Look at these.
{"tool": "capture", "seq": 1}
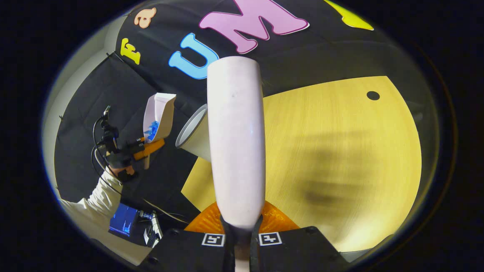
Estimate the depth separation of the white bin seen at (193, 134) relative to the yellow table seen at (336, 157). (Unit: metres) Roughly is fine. 0.13 m behind.
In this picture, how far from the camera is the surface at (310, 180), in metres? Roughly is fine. 0.31 m or so.
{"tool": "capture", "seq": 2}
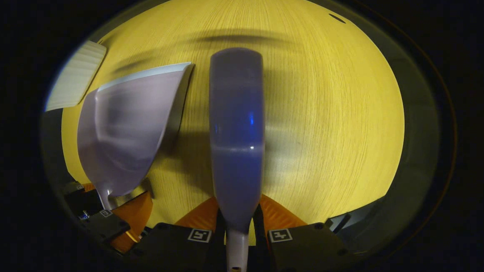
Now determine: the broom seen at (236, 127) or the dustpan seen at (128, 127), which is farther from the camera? The dustpan, I'd say.
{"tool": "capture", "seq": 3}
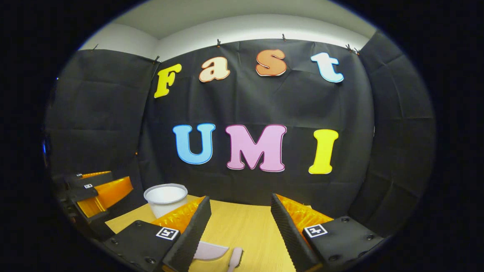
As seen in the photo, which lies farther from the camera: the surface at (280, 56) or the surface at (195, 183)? The farther one is the surface at (195, 183).
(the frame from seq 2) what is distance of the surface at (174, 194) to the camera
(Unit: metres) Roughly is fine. Roughly 0.15 m.
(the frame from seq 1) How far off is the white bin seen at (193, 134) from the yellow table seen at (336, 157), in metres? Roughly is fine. Around 0.45 m, point to point.
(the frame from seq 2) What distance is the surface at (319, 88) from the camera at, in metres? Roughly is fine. Depth: 0.13 m.
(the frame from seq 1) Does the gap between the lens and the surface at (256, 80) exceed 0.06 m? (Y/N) Y
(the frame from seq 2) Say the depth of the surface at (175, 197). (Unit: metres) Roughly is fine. Roughly 0.15 m from the viewpoint.
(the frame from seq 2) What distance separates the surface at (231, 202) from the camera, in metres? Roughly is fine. That's 0.09 m.
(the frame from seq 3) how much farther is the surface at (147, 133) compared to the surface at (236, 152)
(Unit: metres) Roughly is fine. Close to 0.10 m.
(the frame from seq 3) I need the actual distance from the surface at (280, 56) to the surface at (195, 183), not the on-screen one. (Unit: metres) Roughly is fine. They're about 0.97 m apart.
